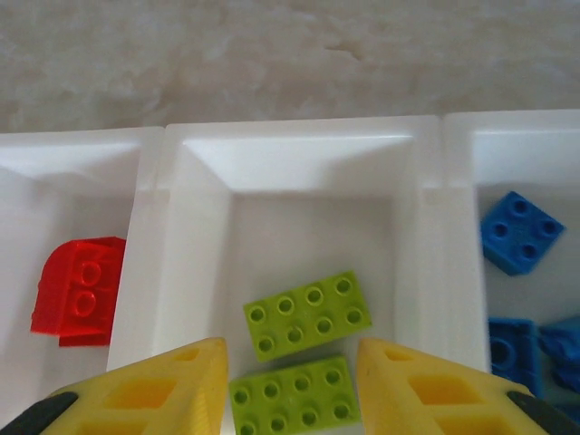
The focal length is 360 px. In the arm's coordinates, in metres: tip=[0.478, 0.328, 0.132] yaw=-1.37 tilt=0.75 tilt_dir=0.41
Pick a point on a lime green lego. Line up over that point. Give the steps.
Lime green lego: pixel (299, 319)
Where the gripper would land: (326, 340)
Gap right in the picture ≈ -0.013 m
Gap up in the picture ≈ 0.010 m
Picture right, in the arm's axes = (cos(yaw), sin(yaw)) = (cos(-1.37), sin(-1.37)) = (0.199, -0.980)
Picture up, in the arm's axes = (-sin(yaw), cos(yaw)) = (0.980, 0.199)
Move = gap right × picture right + gap up × picture up = -0.013 × (0.199, -0.980) + 0.010 × (0.980, 0.199) = (0.007, 0.015) m
Target = tip + move = (0.478, 0.328) + (0.007, 0.015) = (0.485, 0.343) m
Length of the move = √(0.007² + 0.015²) = 0.017 m
Already lined up (within 0.02 m)? 0.017 < 0.02, so yes
